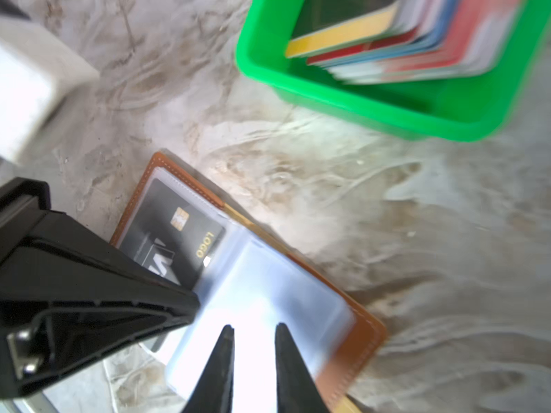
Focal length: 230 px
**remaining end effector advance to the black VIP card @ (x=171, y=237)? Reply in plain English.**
In the pointing direction, the distance still to close between the jaws and the black VIP card @ (x=171, y=237) is 5.1 cm.

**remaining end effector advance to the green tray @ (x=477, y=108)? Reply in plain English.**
In the pointing direction, the distance still to close between the jaws and the green tray @ (x=477, y=108) is 2.1 cm.

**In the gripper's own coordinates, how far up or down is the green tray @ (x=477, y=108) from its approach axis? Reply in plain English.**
In the gripper frame, the vertical correction needed to align with the green tray @ (x=477, y=108) is 8.0 cm up.

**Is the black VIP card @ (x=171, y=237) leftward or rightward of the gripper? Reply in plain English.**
Aligning the TCP with the black VIP card @ (x=171, y=237) requires a shift to the left.

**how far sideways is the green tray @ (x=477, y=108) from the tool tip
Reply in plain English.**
Taken left-right from the claw, the green tray @ (x=477, y=108) is located 7.3 cm right.

